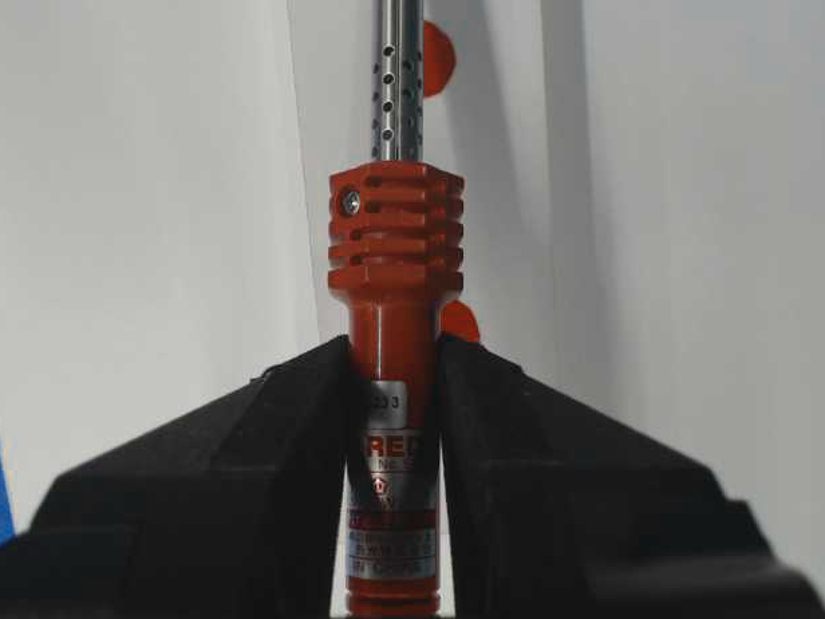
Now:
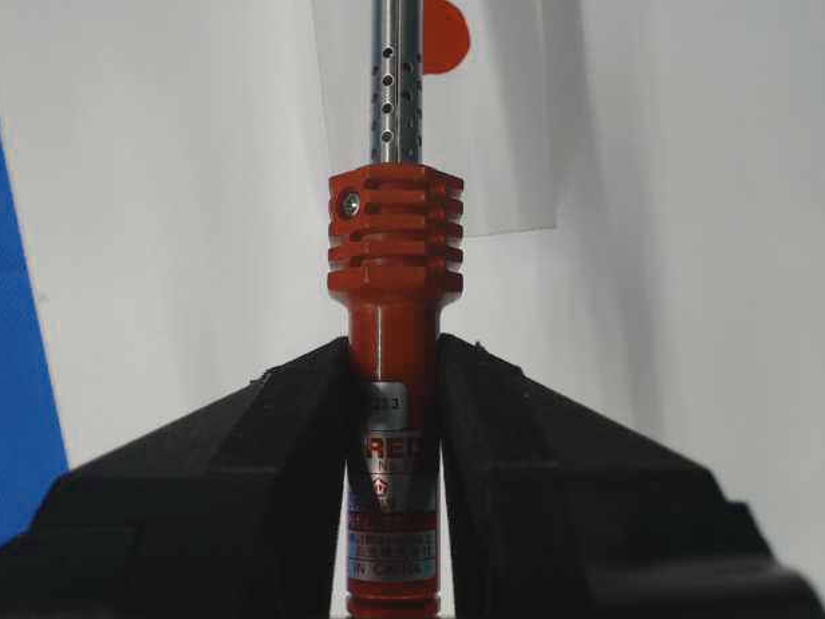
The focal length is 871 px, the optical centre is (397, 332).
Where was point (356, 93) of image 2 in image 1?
hidden
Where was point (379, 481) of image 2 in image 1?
moved
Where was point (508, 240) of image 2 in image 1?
hidden
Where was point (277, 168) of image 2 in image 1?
hidden
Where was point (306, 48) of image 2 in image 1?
[309, 322]
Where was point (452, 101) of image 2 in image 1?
hidden
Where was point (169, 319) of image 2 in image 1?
hidden
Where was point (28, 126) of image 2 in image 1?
[19, 392]
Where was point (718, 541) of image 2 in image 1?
on the gripper
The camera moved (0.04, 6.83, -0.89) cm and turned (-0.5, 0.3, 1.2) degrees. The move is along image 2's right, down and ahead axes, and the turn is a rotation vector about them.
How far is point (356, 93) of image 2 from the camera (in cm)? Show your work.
Same point in image 1: hidden, so can't triangulate
Estimated depth ≈ 20.9 cm
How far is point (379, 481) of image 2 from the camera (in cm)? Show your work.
Same point in image 1: it moved, so can't triangulate
Estimated depth ≈ 14.7 cm
